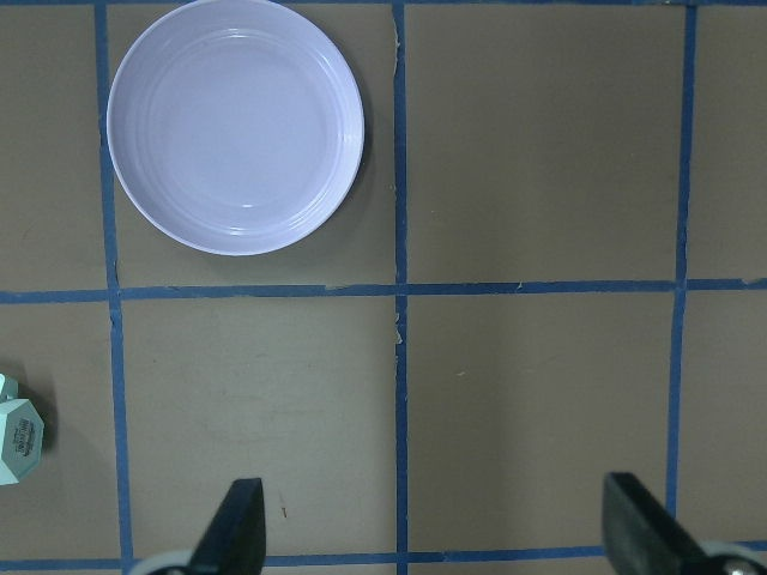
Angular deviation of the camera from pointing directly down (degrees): 5
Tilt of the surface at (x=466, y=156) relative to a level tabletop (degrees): 0
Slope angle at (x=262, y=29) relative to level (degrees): 21
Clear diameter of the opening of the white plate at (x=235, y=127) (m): 0.18
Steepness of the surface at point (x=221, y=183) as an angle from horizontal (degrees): 3
